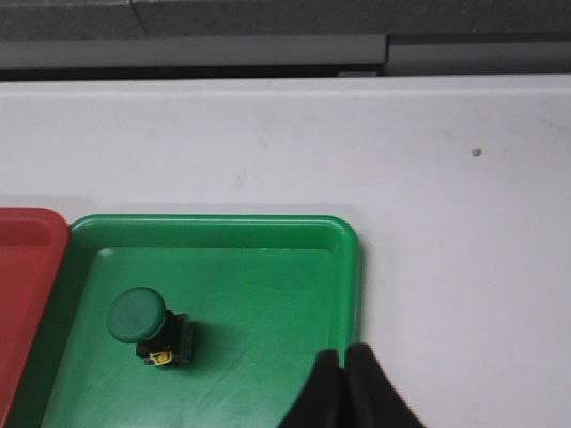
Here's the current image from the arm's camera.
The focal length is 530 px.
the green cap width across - 4cm.
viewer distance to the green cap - 34cm.
